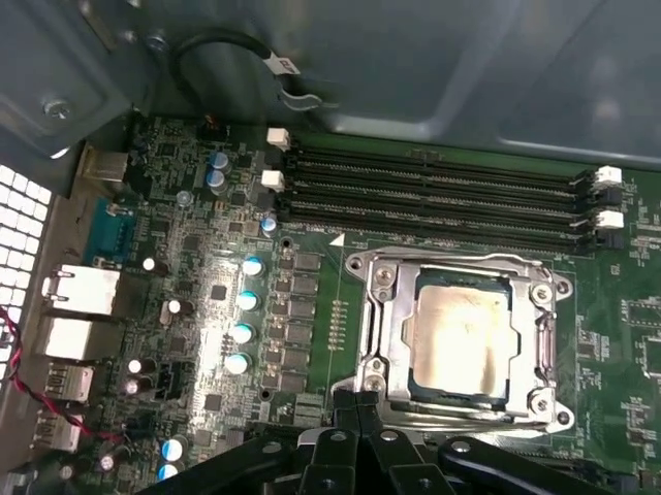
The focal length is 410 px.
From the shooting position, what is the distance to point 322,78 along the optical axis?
0.549 feet

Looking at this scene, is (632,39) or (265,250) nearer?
(632,39)

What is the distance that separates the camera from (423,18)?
129 millimetres

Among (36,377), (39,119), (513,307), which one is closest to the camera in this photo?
(39,119)

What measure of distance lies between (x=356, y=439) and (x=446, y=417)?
0.07 m

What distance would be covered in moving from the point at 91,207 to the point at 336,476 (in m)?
0.15

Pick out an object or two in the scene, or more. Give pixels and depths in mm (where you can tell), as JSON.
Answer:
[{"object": "cpu cover", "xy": [386, 310], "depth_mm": 175}, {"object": "thin wire lever", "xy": [455, 259]}]

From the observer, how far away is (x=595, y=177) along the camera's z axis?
0.18 metres

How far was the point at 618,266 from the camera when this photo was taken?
187 millimetres

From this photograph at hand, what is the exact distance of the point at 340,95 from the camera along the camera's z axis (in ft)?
0.58

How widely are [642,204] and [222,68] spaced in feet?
0.66

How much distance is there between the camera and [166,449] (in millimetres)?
159

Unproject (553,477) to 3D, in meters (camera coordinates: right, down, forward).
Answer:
(0.052, 0.053, 0.094)

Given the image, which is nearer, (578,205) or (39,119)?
(39,119)

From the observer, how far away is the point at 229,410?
0.17 m

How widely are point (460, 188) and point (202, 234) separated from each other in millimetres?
120

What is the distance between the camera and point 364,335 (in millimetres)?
174

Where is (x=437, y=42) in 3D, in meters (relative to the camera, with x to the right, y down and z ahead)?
(0.037, -0.072, 0.139)
